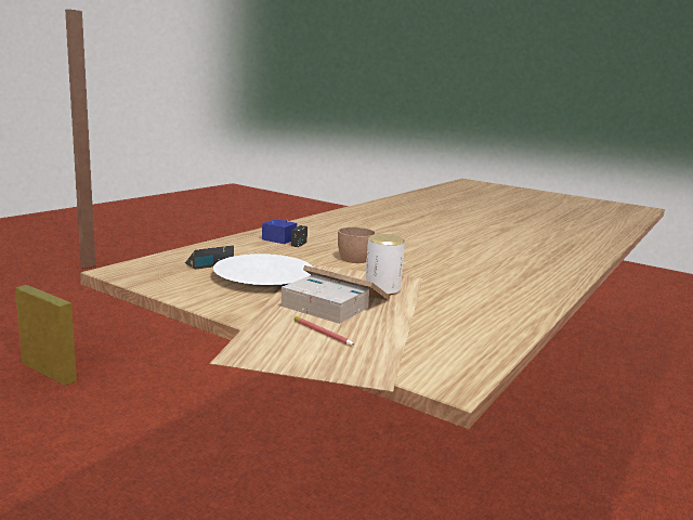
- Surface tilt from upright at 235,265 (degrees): 72
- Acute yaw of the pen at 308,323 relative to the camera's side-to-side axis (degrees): 43
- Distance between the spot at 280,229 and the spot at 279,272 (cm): 25
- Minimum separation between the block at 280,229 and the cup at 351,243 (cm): 16
